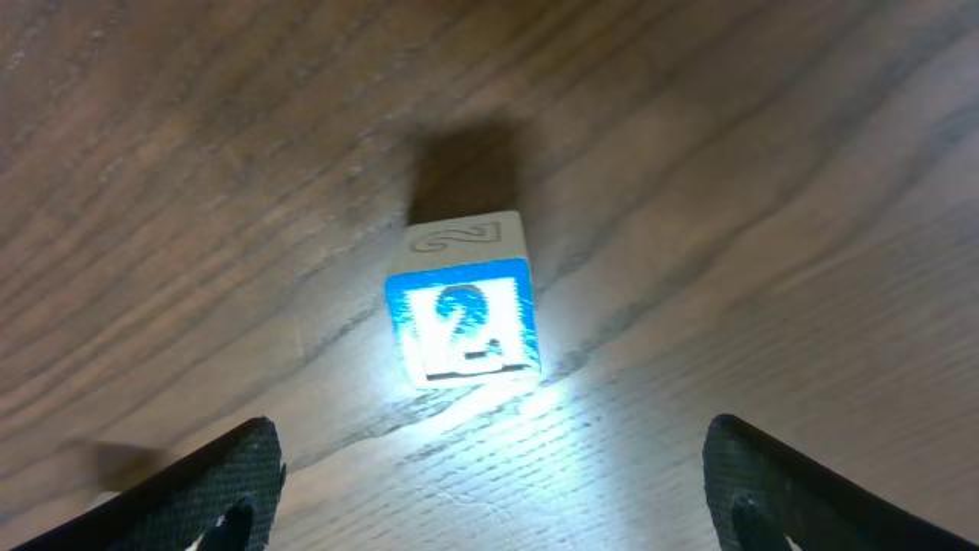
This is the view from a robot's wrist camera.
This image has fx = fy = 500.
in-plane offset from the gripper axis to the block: Left: 0.2 in; up: 1.1 in.
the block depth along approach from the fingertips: 0.7 in.
